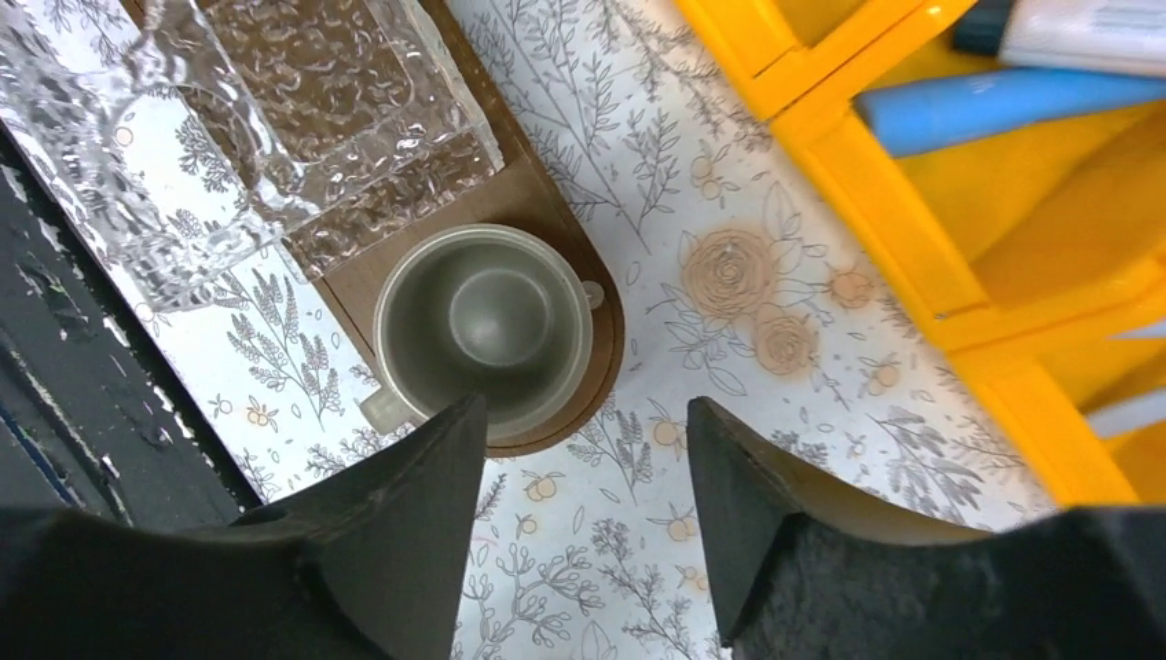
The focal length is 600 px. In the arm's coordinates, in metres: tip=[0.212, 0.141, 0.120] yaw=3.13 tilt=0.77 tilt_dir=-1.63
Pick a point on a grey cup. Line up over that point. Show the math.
Grey cup: pixel (483, 310)
Where the gripper would land: (581, 383)
Gap right in the picture ~ -0.036 m
Gap up in the picture ~ 0.021 m
Picture right, in the arm's axes = (cos(yaw), sin(yaw)) = (cos(3.13), sin(3.13)) = (-1.000, 0.012)
Picture up, in the arm's axes = (-sin(yaw), cos(yaw)) = (-0.012, -1.000)
Move = gap right * picture right + gap up * picture up = -0.036 * (-1.000, 0.012) + 0.021 * (-0.012, -1.000) = (0.036, -0.021) m
New position = tip + move = (0.212, 0.141) + (0.036, -0.021) = (0.248, 0.120) m
Length of the move = sqrt(0.036**2 + (-0.021)**2) = 0.042 m
Lined up to begin with (within 0.02 m)? 0.042 >= 0.02, so no
